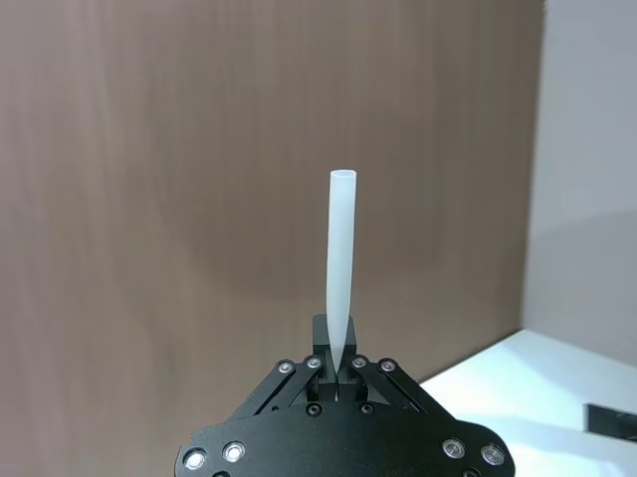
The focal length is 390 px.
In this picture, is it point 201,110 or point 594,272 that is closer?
point 201,110

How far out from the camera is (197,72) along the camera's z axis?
35.4 cm

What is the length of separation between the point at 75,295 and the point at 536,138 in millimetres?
716

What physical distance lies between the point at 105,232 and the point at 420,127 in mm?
421

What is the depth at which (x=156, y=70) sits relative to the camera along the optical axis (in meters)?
0.333

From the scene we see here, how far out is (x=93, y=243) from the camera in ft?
1.068

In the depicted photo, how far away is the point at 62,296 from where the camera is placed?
0.318m

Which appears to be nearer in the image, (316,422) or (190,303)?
(316,422)

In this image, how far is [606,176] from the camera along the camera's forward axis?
0.586m

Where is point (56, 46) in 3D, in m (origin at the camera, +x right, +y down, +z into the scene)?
(-0.195, -0.145, 0.289)

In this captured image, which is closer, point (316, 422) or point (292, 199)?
point (316, 422)

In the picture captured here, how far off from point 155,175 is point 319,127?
19.2 cm

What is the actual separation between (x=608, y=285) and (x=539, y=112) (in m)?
0.306

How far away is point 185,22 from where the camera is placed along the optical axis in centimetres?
34.1

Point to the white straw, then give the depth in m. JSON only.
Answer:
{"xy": [340, 258], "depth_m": 0.158}

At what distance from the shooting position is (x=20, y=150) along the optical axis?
0.286m

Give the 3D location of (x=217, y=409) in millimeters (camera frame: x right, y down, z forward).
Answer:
(-110, 187, 428)

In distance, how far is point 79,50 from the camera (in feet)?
0.977
